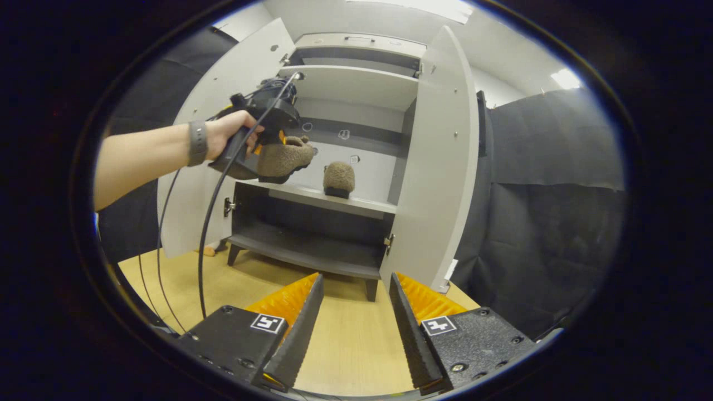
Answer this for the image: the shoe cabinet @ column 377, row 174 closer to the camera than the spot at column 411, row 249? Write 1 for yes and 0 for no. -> 0
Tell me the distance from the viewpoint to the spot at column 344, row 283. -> about 51.3 centimetres
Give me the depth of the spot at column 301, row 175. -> about 70.1 centimetres
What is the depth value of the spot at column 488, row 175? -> about 93.8 centimetres
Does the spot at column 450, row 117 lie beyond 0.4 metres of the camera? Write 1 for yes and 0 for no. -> 0
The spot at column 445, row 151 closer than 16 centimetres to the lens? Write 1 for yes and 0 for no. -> 0
